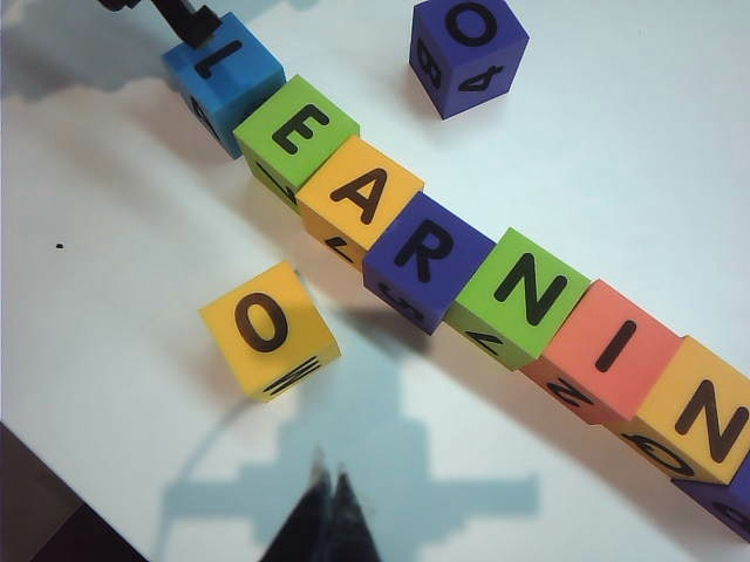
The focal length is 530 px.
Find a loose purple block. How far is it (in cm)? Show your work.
Position in the image: (468, 52)
Edges: (412, 70), (520, 23)
Span in pixels = √((520 - 412)² + (70 - 23)²) = 118 px
Physical span ≈ 7.3 cm
Depth = focal length × physical span / span in pixels = 530 × 7.3 / 118 = 32.8 cm
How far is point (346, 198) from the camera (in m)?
0.26
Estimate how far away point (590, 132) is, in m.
0.34
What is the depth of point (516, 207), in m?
0.33
